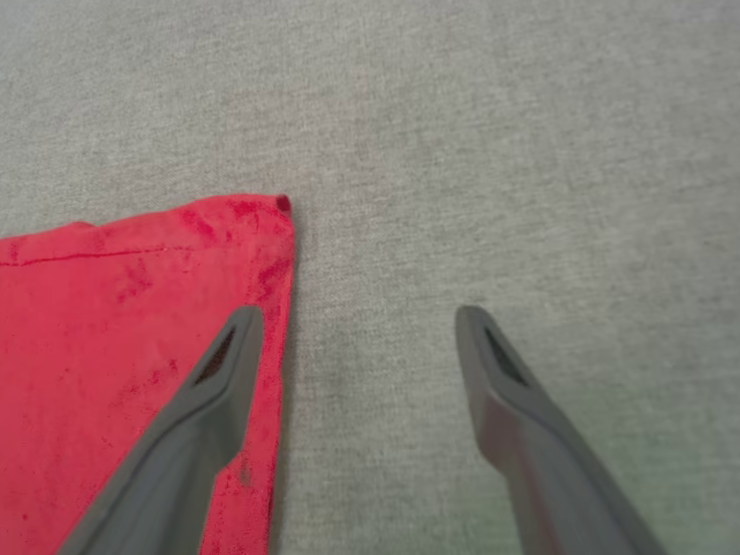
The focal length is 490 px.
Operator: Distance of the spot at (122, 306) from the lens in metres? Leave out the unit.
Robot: 0.153
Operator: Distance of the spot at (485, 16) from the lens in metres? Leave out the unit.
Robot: 0.173
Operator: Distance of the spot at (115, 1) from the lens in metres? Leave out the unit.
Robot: 0.242
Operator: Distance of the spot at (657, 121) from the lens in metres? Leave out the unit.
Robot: 0.142
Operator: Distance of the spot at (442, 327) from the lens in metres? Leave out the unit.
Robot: 0.131
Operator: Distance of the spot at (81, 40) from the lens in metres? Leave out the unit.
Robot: 0.232
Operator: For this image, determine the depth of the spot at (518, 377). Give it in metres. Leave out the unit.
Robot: 0.088
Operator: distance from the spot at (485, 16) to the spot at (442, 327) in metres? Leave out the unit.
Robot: 0.115
